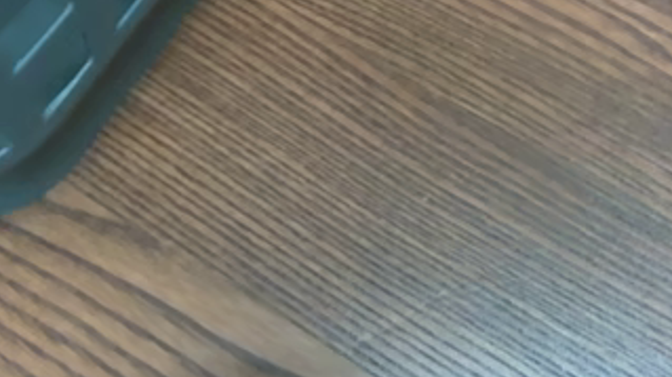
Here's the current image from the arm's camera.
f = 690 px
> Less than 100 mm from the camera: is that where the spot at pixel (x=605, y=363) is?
no
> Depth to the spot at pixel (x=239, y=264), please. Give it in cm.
approximately 20.3 cm
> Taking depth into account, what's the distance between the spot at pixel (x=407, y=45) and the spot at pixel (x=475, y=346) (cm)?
approximately 10.3 cm
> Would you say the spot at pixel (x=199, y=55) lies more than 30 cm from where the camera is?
no
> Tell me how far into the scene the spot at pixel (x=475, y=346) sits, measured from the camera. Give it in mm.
approximately 195 mm
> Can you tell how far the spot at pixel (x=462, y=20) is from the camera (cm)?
approximately 24.2 cm
